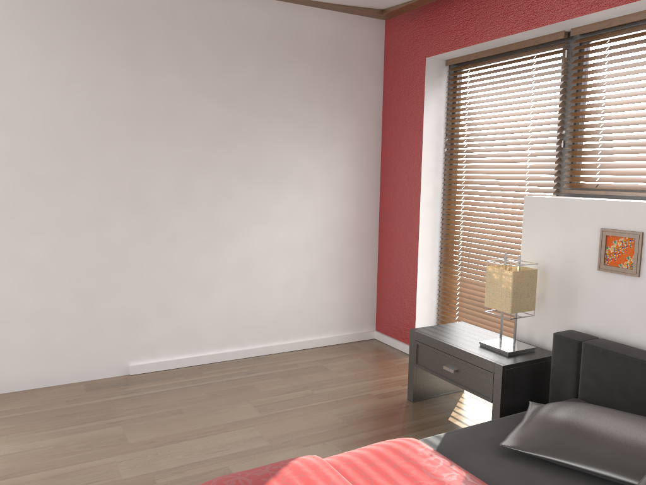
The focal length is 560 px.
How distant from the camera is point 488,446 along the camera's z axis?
81.4 inches

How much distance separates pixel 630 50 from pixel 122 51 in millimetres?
2789

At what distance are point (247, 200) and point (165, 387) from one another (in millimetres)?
1325

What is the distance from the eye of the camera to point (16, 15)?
10.1 feet

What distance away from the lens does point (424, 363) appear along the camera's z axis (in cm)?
313

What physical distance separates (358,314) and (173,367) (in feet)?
4.81

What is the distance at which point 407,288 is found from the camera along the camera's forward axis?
13.5 ft

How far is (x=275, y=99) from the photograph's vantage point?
12.7 ft

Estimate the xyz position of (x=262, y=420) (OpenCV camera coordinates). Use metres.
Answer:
(-0.32, 0.94, 2.95)

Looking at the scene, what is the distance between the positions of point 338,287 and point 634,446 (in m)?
2.63

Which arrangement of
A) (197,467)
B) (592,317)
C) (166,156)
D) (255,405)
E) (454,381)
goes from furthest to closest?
(166,156)
(255,405)
(454,381)
(592,317)
(197,467)

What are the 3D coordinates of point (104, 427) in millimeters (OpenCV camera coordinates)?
(-1108, 939, 2836)

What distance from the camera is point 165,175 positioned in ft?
11.7

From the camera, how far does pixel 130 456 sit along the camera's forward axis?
8.39 feet

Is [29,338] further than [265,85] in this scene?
No

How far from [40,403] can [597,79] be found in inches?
137

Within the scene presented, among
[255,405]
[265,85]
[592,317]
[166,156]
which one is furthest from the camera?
[265,85]

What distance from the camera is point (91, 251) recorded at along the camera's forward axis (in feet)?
11.1

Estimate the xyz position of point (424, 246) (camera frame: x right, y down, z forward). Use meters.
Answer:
(0.73, 0.03, 4.01)

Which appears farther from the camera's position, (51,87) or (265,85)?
(265,85)

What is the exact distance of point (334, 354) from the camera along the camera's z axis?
13.3 feet

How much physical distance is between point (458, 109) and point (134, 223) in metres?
2.27

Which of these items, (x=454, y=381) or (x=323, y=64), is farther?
(x=323, y=64)
